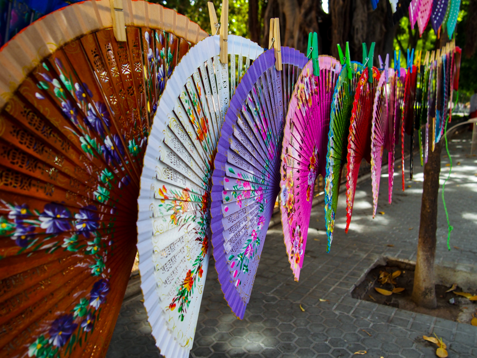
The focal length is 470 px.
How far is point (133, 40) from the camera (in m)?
0.487
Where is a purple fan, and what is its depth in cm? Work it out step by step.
Pixel: (249, 171)
Edge pixels: (232, 310), (271, 50)
Span in the image = sqrt((271 - 232)^2 + (310 - 50)^2) = 263 px
Physical span ≈ 34.8 cm
Distance = focal length * physical span / span in the image = 470 * 34.8 / 263 = 62.2 cm
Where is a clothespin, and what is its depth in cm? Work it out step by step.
Pixel: (275, 41)
Edge pixels: (273, 18), (278, 70)
Span in the image = sqrt((278 - 273)^2 + (70 - 18)^2) = 52 px
Physical span ≈ 7.2 cm
Distance = focal length * physical span / span in the image = 470 * 7.2 / 52 = 65.1 cm
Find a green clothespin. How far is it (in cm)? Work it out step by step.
Pixel: (315, 55)
Edge pixels: (314, 32), (316, 75)
Span in the image = sqrt((316 - 314)^2 + (75 - 32)^2) = 43 px
Physical span ≈ 6.8 cm
Distance = focal length * physical span / span in the image = 470 * 6.8 / 43 = 74.3 cm
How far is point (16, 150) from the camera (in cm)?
42.3
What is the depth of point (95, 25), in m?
0.455
